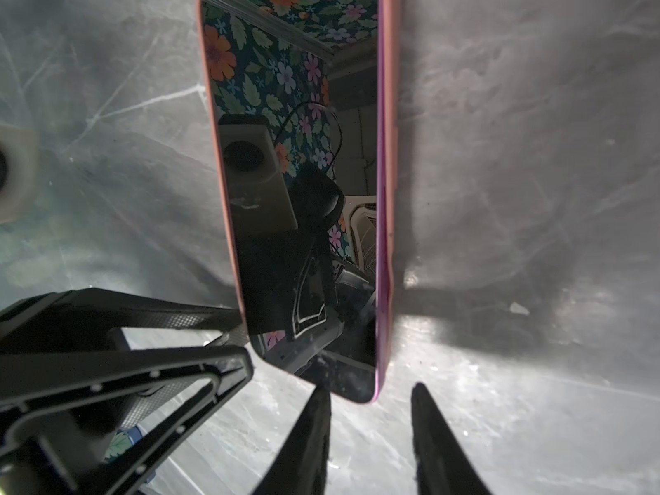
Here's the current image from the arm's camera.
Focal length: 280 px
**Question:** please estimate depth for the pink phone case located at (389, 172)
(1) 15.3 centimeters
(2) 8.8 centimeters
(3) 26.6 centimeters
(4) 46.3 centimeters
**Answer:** 2

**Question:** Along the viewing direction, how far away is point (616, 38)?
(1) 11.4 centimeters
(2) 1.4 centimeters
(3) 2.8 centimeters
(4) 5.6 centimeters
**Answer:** 4

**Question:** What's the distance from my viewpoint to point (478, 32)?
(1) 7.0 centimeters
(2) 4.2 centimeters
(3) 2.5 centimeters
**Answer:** 1

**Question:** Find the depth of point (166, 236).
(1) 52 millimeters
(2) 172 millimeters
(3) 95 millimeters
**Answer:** 2

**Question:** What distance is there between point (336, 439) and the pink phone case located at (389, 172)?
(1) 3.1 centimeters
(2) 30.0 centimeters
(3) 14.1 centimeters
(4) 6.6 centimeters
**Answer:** 3

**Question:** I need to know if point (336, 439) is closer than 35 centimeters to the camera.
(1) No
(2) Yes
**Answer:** 2

